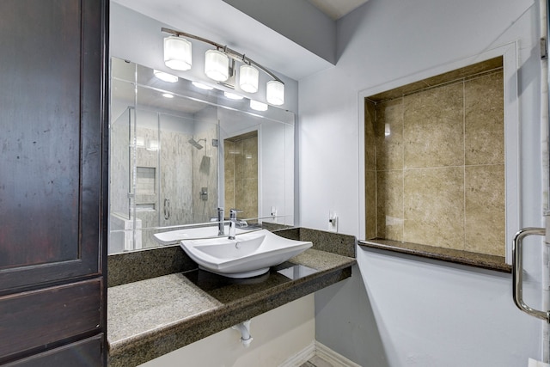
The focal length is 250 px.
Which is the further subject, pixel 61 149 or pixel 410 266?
pixel 410 266

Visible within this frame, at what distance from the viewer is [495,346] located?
46.9 inches

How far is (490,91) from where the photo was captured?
135cm

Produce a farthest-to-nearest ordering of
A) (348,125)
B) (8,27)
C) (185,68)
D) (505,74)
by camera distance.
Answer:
(348,125)
(185,68)
(505,74)
(8,27)

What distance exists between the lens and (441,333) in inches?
53.4

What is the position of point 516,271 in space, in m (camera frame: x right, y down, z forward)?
(0.94, 0.34, 0.98)

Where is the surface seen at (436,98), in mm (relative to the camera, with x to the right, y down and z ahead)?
(1001, -526, 1553)

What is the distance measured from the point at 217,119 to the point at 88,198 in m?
1.04

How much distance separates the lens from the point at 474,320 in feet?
4.11

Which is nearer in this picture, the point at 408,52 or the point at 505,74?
the point at 505,74

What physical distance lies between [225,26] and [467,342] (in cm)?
213

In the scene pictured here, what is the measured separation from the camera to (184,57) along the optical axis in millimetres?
1398

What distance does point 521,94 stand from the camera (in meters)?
1.11

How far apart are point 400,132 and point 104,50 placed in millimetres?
1687

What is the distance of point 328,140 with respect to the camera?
1885 mm

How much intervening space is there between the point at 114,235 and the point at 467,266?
5.79ft

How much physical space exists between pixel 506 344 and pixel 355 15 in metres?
2.08

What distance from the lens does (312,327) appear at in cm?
201

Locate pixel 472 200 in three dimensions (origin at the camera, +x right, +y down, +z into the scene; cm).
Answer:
(111, 10, 142)

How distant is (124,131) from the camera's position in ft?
4.17

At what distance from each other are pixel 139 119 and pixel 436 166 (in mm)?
1741

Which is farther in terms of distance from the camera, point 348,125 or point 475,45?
point 348,125

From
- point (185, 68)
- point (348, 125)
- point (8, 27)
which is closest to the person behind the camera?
point (8, 27)
